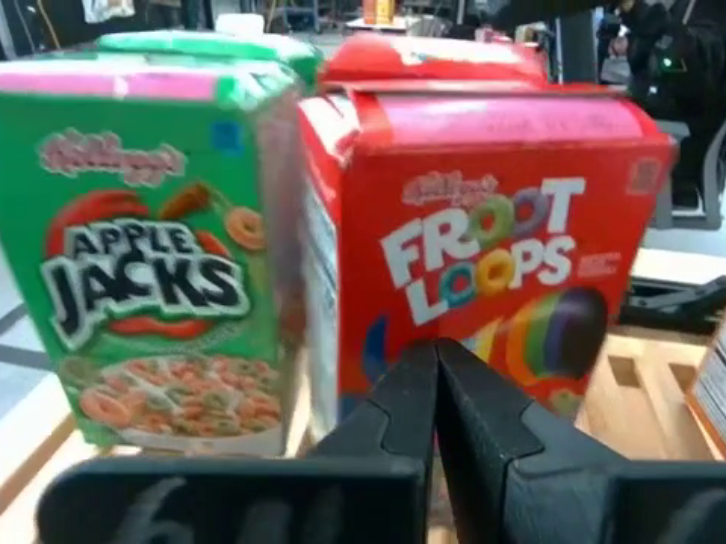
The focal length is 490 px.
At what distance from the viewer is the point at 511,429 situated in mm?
64

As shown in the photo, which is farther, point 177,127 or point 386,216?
point 177,127

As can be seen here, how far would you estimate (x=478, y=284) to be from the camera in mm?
104

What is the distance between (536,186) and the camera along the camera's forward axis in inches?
3.76

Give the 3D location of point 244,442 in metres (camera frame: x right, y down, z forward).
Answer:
(-0.040, 0.057, 0.167)

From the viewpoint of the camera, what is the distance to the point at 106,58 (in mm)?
126

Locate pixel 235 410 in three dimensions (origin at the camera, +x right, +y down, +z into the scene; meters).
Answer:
(-0.041, 0.044, 0.159)

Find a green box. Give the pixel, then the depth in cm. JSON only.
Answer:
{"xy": [133, 259], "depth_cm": 13.4}

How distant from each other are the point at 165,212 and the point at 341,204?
0.057m

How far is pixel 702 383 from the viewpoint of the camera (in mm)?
182

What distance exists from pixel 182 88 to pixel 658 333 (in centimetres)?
53.1

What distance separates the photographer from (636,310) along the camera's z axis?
49.6 cm

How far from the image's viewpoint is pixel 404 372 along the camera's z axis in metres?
0.084

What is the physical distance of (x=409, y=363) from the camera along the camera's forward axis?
8.8 cm

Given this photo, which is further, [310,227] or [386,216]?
[310,227]

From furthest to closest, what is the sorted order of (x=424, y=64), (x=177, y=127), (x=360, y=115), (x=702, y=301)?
(x=702, y=301) > (x=424, y=64) > (x=177, y=127) > (x=360, y=115)

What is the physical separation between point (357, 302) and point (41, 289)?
9.9 centimetres

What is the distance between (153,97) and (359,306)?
2.57 inches
